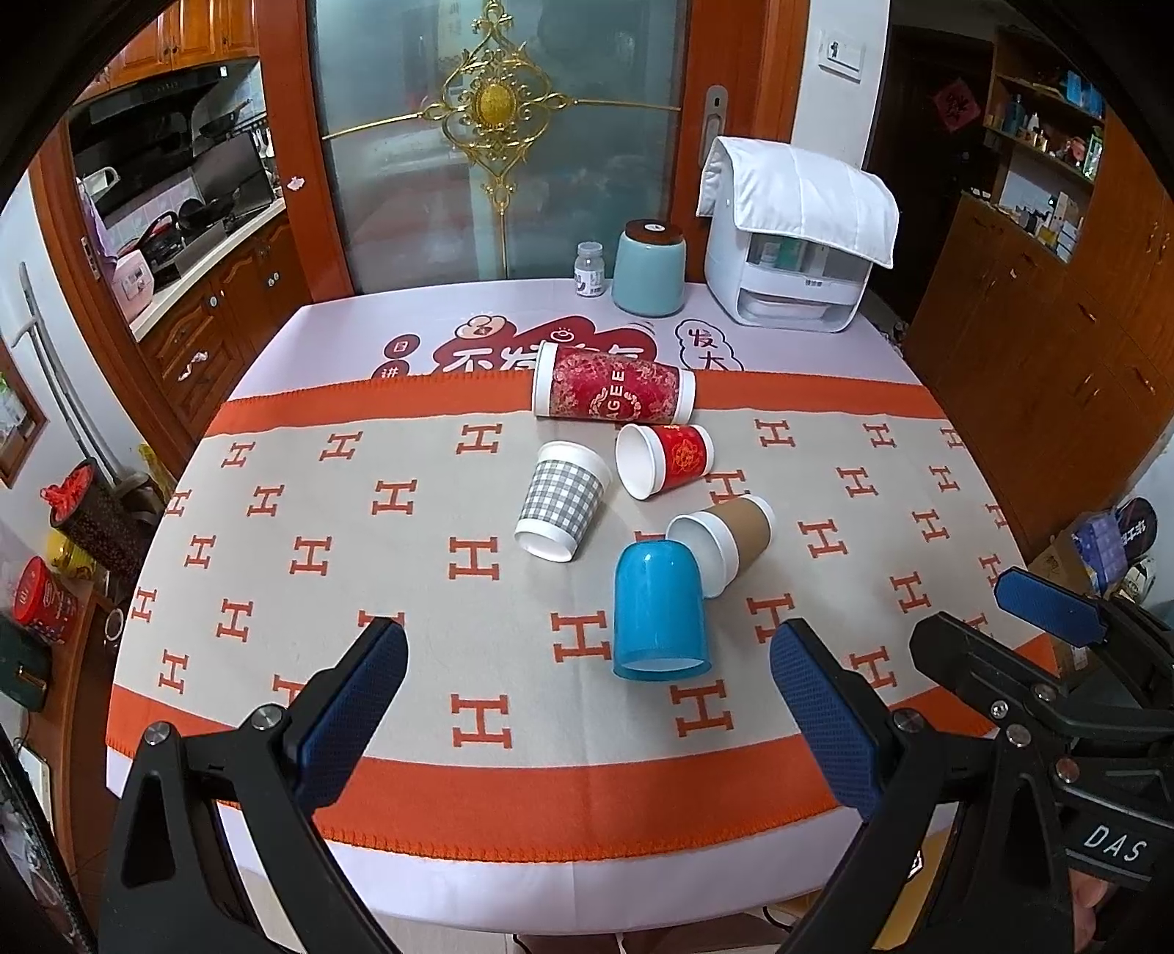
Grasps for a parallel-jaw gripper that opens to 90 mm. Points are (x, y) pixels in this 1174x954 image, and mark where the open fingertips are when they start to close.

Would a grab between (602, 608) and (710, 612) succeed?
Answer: Yes

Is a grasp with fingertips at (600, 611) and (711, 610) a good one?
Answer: Yes

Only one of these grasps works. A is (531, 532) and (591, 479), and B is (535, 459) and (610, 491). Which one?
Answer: B

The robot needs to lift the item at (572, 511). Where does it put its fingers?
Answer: [[516, 486], [612, 514]]

